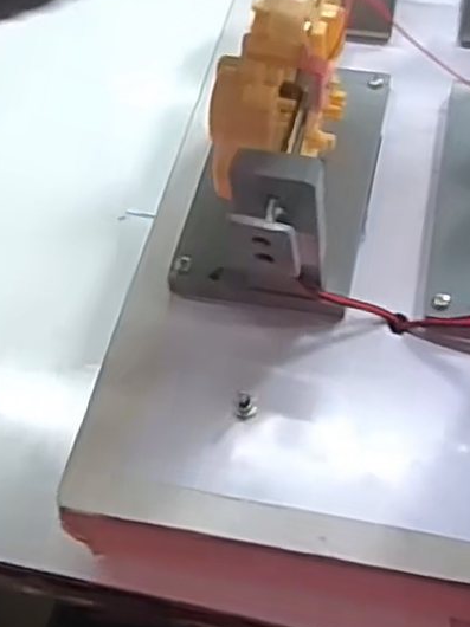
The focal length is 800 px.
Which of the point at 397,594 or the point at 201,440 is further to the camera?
the point at 397,594

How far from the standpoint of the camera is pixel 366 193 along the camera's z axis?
0.329 meters

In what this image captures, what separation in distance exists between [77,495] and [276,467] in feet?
0.219

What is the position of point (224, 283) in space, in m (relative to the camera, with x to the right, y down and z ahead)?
(-0.004, -0.012, 0.309)

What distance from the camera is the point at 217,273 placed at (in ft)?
1.013

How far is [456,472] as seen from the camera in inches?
10.76

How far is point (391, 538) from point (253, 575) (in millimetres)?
85

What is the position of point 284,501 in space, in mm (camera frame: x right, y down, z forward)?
(17, 62, 280)

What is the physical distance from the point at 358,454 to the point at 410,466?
0.018 m

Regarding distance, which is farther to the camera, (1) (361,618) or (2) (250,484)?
(1) (361,618)

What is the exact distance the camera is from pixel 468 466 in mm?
273

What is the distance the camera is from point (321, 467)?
0.282m

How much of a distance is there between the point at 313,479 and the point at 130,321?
0.297 feet

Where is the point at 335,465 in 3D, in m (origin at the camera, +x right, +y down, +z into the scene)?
(0.035, 0.051, 0.282)

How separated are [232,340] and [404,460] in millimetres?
76

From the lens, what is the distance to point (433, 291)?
0.298m

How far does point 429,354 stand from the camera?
11.58 inches

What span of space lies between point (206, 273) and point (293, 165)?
0.082 m

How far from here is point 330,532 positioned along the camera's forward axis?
0.891 ft

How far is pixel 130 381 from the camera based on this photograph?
303mm
